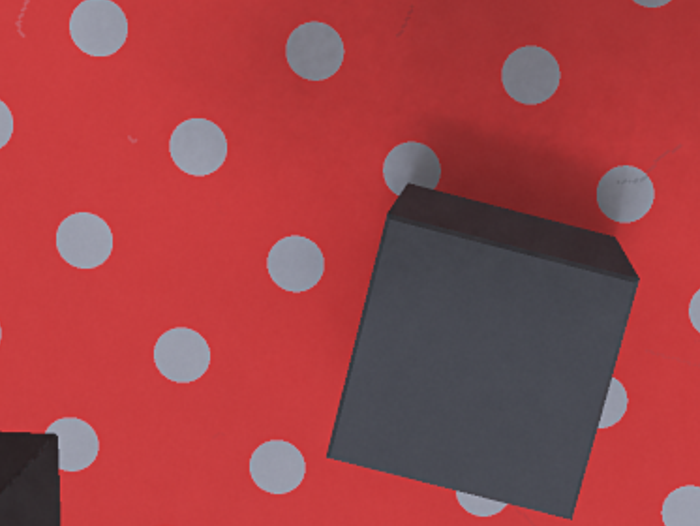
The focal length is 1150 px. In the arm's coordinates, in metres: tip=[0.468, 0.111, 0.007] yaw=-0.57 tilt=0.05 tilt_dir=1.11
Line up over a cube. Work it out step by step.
Cube: pixel (485, 352)
Where the gripper would land: (489, 338)
Offset right in the picture ≈ -0.001 m
Offset up in the picture ≈ -0.003 m
Picture right, in the arm's axes = (cos(yaw), sin(yaw)) = (cos(-0.57), sin(-0.57)) = (0.842, -0.540)
Picture up, in the arm's axes = (-sin(yaw), cos(yaw)) = (0.540, 0.842)
Move = offset right × picture right + offset up × picture up = -0.001 × (0.842, -0.540) + (-0.003) × (0.540, 0.842) = (-0.002, -0.002) m
Target = tip + move = (0.468, 0.111) + (-0.002, -0.002) = (0.466, 0.109) m
Distance to move = √((-0.002)² + (-0.002)²) = 0.003 m
Lined up already (within 0.02 m)? 0.003 < 0.02, so yes
